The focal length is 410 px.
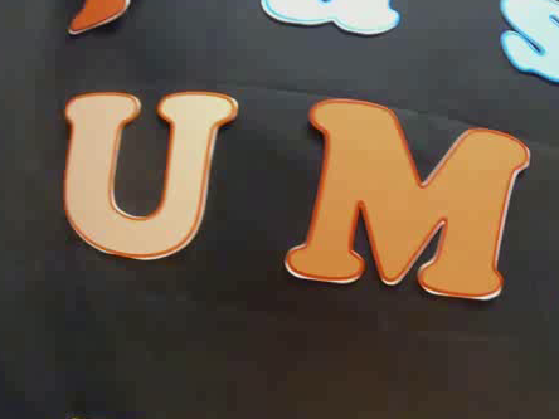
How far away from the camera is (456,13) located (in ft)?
2.103

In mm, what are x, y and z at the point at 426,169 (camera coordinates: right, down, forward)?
(234, -80, 620)

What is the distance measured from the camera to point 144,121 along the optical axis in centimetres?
68.1

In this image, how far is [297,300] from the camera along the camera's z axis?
0.642m

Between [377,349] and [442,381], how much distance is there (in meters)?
0.147

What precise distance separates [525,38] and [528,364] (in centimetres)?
73.0

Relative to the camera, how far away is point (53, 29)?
0.700 m

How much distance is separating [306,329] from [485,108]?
0.537 m

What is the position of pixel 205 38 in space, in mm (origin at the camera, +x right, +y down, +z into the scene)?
(-141, -360, 674)

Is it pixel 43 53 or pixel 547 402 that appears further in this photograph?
pixel 43 53

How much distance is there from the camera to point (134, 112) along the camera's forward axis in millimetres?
683

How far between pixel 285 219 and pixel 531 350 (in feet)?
1.755

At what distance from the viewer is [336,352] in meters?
0.633

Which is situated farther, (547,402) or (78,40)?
(78,40)

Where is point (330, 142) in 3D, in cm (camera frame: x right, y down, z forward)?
(7.9, -12.3, 63.4)

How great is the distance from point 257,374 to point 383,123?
0.527 m

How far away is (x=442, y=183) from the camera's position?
61.4 cm

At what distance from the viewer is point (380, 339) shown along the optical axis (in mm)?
626

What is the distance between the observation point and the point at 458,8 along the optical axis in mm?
641

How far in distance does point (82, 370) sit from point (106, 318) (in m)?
0.143
